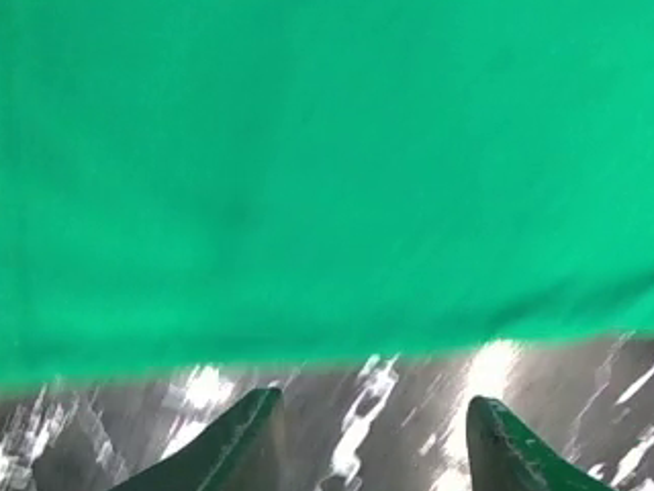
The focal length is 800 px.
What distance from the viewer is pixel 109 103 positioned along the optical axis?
236mm

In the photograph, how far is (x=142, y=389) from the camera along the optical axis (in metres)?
0.263

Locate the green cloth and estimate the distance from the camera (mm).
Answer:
(444, 78), 257 mm

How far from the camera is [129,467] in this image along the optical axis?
0.882ft

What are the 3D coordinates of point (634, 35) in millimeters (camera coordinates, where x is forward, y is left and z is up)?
(267, -104, 71)

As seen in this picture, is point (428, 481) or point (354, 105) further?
point (428, 481)

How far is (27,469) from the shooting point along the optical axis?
261 millimetres

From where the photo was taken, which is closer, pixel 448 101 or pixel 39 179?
pixel 39 179

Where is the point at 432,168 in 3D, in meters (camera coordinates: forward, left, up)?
(0.264, -0.035, 0.025)

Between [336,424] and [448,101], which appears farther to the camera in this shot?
[336,424]

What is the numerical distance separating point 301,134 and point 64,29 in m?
0.072

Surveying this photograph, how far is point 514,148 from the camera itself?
269 millimetres

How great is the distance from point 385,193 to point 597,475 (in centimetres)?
15.6

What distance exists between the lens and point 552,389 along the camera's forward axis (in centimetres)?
30.1

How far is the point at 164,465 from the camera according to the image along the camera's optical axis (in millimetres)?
103

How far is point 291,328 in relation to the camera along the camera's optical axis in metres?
0.267
